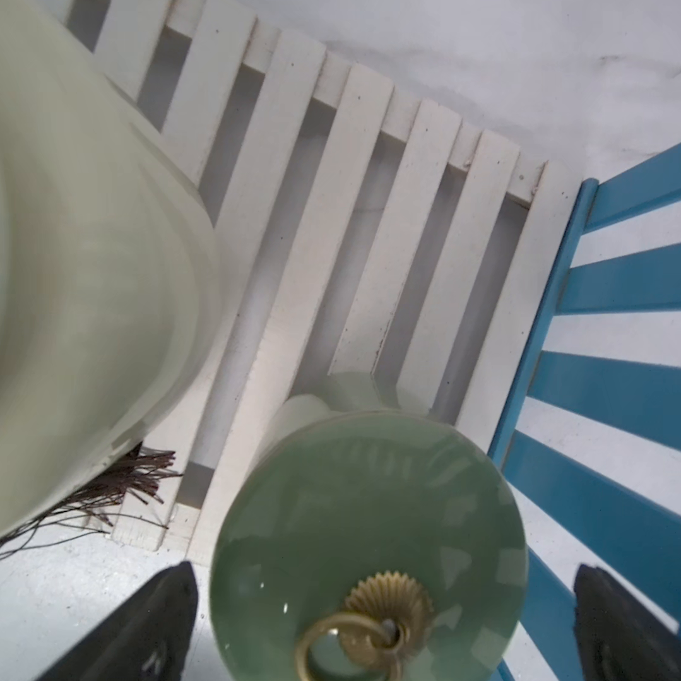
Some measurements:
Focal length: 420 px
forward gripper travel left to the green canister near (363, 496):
0.3 inches.
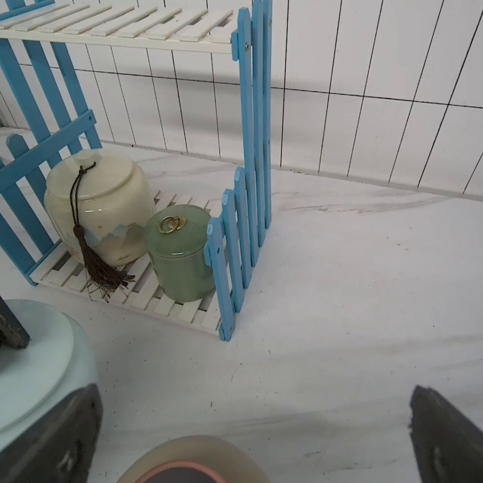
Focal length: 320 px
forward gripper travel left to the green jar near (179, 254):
9.2 inches.
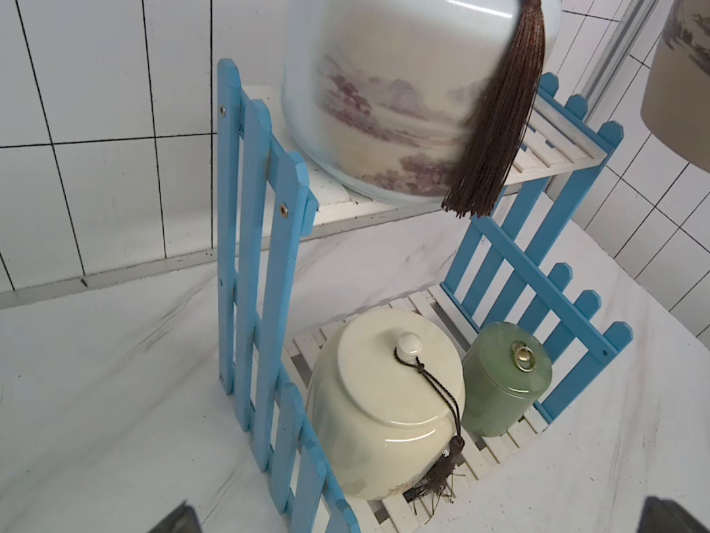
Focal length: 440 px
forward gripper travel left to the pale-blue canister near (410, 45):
4.6 inches.
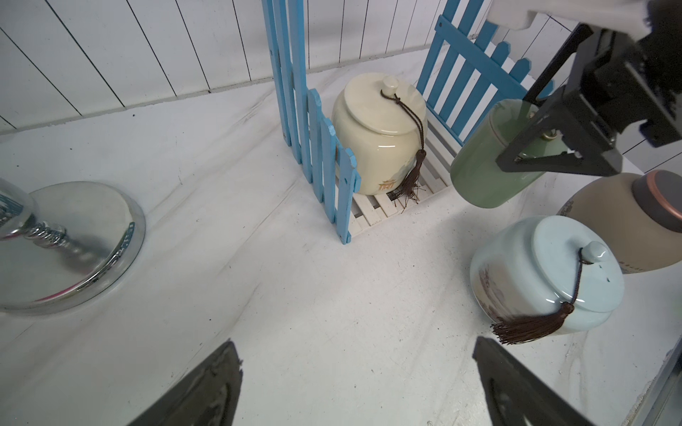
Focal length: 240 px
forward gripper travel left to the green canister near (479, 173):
7.0 inches.
